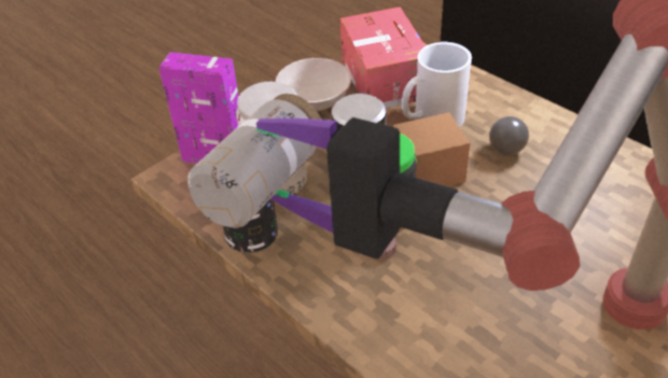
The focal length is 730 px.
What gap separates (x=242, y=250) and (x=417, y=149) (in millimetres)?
274

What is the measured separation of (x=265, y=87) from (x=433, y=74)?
251 mm

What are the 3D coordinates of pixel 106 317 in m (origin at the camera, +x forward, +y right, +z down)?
(2.014, -0.642, 0.361)

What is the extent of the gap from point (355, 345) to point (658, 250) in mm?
348

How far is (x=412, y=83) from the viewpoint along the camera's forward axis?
107.9 centimetres

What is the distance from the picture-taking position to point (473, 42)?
1483 millimetres

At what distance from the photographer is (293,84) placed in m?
1.229

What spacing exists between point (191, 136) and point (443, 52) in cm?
40.2

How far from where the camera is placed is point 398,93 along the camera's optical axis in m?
1.177

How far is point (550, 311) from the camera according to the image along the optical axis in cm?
88.8

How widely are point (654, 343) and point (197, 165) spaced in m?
0.565

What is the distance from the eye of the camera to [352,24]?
4.012 ft

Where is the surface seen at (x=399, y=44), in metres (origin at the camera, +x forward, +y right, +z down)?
(1.172, 0.103, -0.229)

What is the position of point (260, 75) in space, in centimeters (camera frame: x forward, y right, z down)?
(283.0, -28.7, -43.8)

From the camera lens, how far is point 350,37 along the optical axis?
1195 millimetres

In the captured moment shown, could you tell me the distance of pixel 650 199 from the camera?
1016mm

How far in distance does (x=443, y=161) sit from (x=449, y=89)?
0.421 feet

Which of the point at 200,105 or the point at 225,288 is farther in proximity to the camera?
the point at 225,288

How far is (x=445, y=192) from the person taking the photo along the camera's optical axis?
24.05 inches
